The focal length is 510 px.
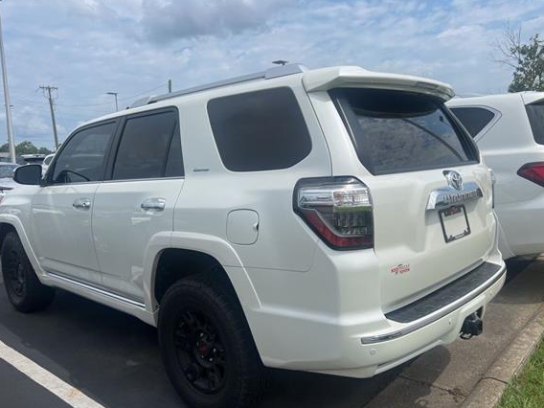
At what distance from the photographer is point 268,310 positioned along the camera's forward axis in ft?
8.15

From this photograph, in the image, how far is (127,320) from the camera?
4779mm

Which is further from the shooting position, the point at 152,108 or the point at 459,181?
the point at 152,108

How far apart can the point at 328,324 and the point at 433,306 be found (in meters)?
0.67

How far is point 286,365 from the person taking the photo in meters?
2.48

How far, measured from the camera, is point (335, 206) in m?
2.32

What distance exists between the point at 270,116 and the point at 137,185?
1.19m

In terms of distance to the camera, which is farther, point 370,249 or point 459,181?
point 459,181

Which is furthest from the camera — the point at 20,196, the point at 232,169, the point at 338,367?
the point at 20,196

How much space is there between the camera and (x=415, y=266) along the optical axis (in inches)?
101

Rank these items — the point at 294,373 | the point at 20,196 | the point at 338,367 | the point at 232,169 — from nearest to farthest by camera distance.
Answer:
the point at 338,367 → the point at 232,169 → the point at 294,373 → the point at 20,196

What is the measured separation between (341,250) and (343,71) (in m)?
0.88

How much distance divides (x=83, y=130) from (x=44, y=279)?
1.39 meters

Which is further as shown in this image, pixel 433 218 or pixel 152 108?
pixel 152 108

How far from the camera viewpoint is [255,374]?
2.65 metres

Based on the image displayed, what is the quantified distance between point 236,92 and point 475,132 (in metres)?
3.07

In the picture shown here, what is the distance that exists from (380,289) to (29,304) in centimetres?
387

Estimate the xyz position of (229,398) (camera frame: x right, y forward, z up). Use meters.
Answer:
(-0.23, 2.73, -1.05)

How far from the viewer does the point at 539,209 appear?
4.52 metres

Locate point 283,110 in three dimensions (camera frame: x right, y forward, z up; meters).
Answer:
(0.06, 2.66, 0.49)

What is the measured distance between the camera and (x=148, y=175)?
342 cm

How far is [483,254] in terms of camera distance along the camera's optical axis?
3.26m

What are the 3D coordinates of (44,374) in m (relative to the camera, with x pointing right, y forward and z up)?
(-1.64, 3.64, -1.23)
